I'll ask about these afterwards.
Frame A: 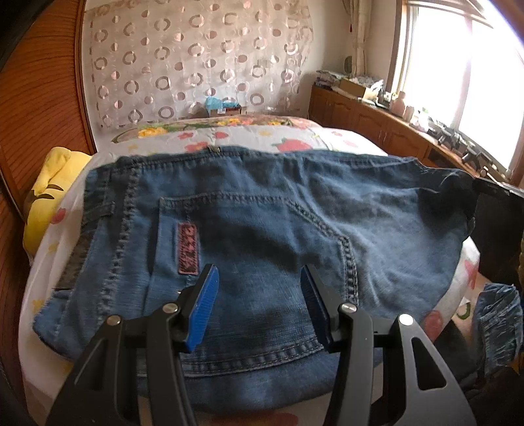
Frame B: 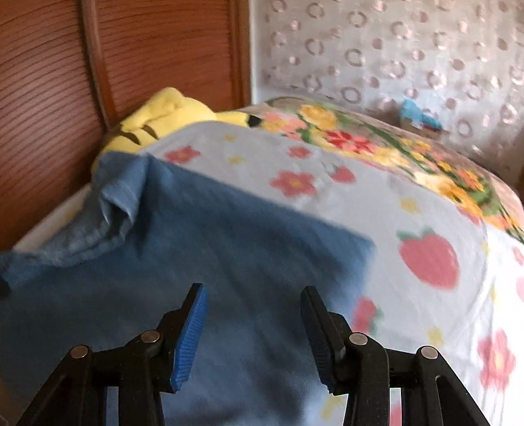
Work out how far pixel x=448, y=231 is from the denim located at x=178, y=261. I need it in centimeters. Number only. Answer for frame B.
27.5

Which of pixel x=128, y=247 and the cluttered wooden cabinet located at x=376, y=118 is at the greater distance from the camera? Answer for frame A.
cluttered wooden cabinet located at x=376, y=118

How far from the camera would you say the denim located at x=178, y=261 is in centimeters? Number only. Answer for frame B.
15.7

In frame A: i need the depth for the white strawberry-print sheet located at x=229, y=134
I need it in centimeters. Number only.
37.6

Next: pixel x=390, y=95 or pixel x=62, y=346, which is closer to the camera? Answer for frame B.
pixel x=62, y=346

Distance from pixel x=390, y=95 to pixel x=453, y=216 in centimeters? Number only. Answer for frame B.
168.1

